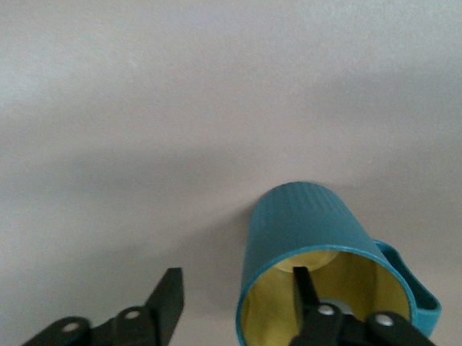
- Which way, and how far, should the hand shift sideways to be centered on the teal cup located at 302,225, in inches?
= 1.2 to the right
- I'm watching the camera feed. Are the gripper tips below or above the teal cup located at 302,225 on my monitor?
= below
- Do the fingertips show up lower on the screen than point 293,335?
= no
